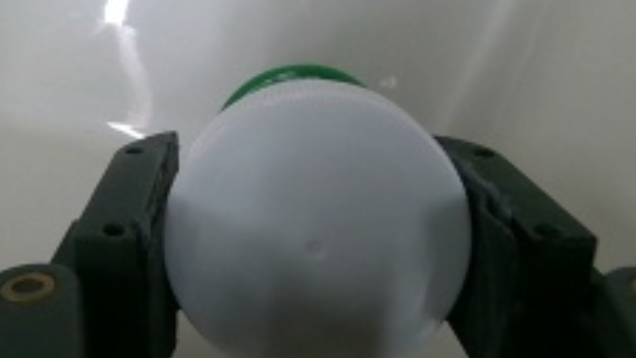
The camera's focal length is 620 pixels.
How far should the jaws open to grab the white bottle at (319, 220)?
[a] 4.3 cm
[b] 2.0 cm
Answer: a
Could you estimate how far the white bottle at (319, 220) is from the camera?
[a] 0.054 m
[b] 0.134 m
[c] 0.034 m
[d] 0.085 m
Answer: d
